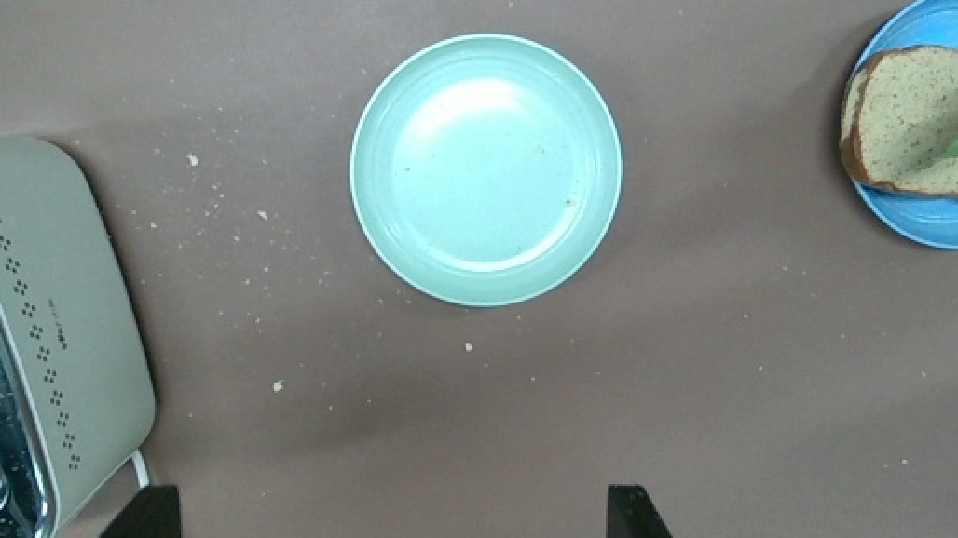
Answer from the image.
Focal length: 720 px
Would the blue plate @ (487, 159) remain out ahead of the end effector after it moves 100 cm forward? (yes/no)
No

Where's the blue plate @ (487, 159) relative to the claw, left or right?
Right

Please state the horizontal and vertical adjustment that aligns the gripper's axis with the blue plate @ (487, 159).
4.4 cm right, 8.0 cm up

